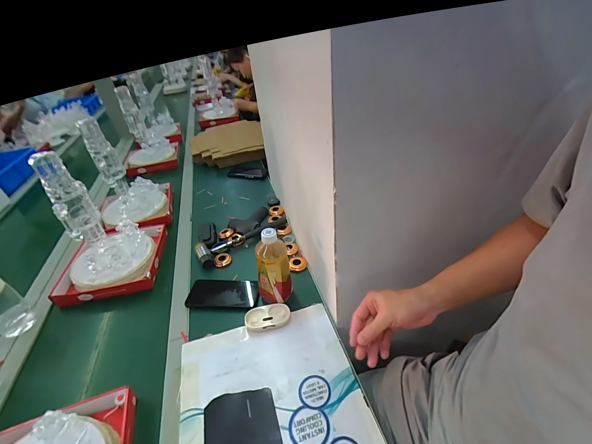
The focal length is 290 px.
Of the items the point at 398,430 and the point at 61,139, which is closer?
the point at 398,430

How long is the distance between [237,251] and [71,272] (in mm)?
392

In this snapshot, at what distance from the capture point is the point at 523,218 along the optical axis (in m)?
0.391

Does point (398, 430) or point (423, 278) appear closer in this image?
point (398, 430)

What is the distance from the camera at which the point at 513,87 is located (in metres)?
0.407

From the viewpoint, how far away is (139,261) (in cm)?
71.0

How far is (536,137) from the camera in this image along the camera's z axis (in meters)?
0.447

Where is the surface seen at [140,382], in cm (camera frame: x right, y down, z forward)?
(-36.5, 37.6, 68.0)

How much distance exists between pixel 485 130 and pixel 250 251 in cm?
55.7

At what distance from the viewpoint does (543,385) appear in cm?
24.0

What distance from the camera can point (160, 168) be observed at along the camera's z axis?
1.119m

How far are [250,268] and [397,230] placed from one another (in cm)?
36.7

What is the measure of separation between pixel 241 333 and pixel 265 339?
0.172ft

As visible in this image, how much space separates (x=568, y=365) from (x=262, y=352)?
44.4cm

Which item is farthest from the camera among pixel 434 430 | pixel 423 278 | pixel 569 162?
pixel 423 278

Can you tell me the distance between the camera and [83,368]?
28.37 inches

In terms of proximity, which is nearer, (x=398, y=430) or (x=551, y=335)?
(x=551, y=335)

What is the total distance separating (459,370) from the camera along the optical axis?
37.6 centimetres

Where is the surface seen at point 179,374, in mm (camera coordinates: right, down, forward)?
(-211, 277, 524)

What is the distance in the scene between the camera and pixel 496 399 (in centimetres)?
28.9

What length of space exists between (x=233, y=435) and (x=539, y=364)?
420mm

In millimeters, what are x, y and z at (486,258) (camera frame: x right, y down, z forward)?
(260, 50, 396)

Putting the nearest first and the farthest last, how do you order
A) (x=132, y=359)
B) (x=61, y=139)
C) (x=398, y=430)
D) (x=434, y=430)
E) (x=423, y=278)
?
(x=434, y=430), (x=398, y=430), (x=423, y=278), (x=132, y=359), (x=61, y=139)
